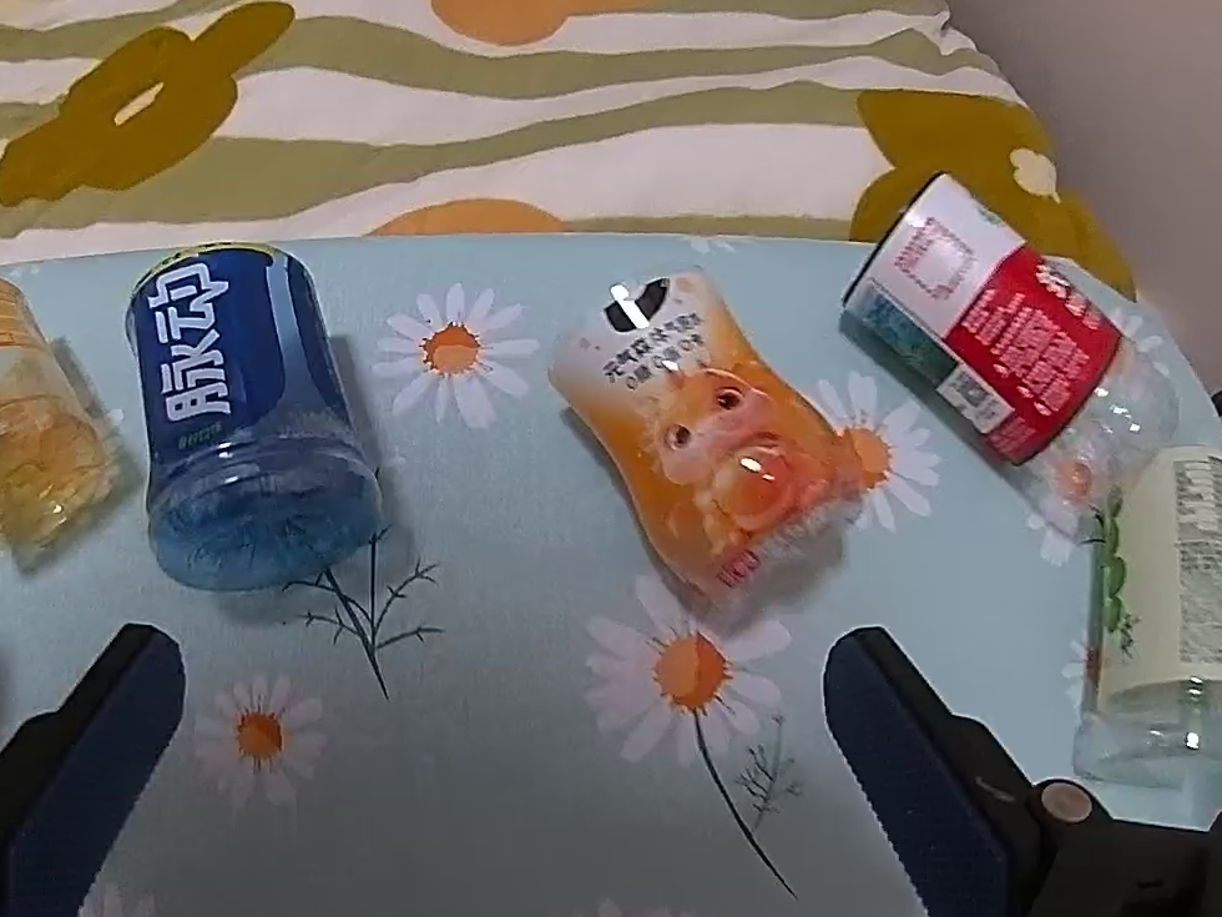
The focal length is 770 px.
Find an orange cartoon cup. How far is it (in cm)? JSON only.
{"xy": [733, 465], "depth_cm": 18.3}
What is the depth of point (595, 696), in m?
0.212
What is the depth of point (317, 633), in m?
0.222
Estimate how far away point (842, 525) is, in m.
0.234
